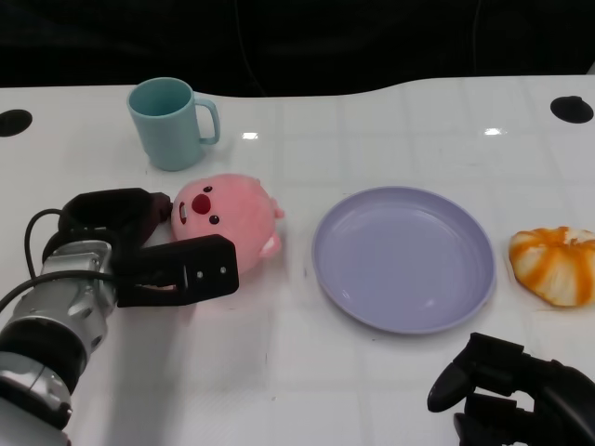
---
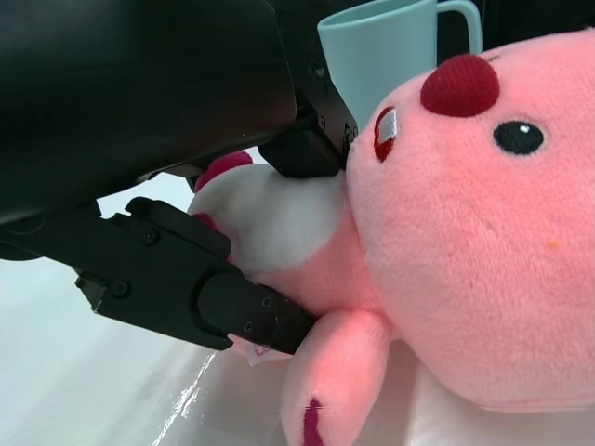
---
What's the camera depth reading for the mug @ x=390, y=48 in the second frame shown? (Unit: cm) 24.6
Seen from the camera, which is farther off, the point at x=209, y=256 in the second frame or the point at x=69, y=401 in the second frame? point at x=69, y=401 in the second frame
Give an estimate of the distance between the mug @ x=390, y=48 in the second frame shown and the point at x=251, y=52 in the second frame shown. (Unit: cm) 20.2
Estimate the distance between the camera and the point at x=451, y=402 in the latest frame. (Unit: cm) 11.9
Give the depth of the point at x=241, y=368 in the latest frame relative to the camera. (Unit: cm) 14.3
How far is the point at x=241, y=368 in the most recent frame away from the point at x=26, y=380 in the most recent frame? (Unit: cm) 9.6
